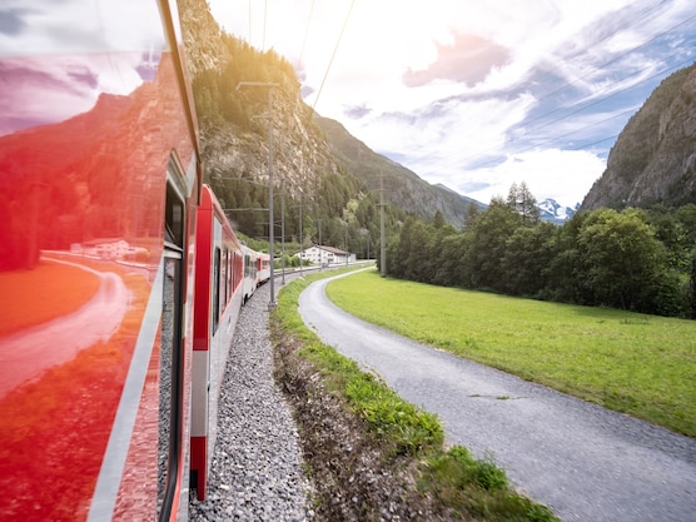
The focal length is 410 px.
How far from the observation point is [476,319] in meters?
22.0

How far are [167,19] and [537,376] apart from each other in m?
10.5

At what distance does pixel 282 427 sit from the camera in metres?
7.55

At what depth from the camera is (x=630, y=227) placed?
109ft

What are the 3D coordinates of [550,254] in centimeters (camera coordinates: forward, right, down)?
(4060, 1946, -59)

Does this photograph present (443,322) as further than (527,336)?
Yes

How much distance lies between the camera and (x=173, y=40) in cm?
163

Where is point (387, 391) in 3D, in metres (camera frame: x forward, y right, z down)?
(8.13, 0.77, 2.56)

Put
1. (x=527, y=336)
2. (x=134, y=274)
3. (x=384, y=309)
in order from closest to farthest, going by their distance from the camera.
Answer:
1. (x=134, y=274)
2. (x=527, y=336)
3. (x=384, y=309)

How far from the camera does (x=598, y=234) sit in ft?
112

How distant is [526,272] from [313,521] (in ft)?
136

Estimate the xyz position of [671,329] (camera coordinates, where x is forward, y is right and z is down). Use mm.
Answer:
(20216, 15344, 3280)

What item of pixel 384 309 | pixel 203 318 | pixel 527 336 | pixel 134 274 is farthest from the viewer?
pixel 384 309

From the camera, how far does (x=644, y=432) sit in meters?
6.98

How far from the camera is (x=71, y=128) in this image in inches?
31.3

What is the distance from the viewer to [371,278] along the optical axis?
5724 centimetres

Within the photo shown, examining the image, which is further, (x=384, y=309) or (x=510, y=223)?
(x=510, y=223)

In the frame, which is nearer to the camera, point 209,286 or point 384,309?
point 209,286

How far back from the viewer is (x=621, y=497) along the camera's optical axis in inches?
195

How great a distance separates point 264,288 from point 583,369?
89.1 ft

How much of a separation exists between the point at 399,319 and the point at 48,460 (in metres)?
19.3

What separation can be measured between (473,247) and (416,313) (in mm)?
28518

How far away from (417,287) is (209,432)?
43013mm
